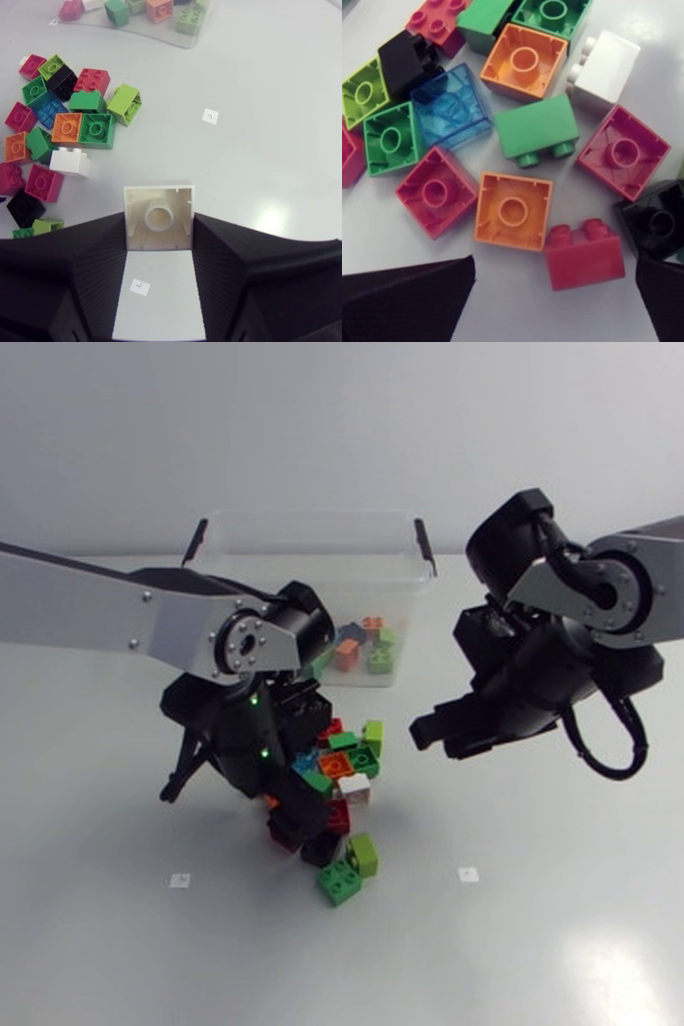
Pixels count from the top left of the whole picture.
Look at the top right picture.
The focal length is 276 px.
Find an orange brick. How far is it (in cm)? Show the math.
Location: (514, 212)
Edge pixels: (477, 206), (547, 217)
Size in the image = √((547 - 477)² + (217 - 206)²) = 71 px
True size ≈ 3.1 cm
Distance = focal length · true size / size in the image = 276 · 3.1 / 71 = 12.1 cm
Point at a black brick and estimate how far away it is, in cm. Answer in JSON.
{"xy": [656, 221], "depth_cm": 12.6}
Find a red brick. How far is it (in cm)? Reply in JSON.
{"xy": [584, 257], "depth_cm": 11.1}
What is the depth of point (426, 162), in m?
0.119
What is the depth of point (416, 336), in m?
0.062
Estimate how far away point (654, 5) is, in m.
0.135
